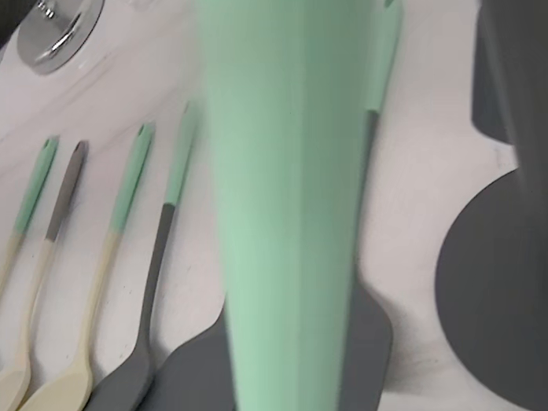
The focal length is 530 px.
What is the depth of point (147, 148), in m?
0.523
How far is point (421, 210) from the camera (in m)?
0.351
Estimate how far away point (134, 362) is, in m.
0.423
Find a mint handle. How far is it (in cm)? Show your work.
Position in the image: (48, 151)
Endpoints: (16, 234), (53, 136)
Size in pixels = √((53 − 16)² + (234 − 136)²) = 105 px
Actual size ≈ 11.5 cm
Distance = focal length × actual size / size in pixels = 530 × 11.5 / 105 = 58.0 cm
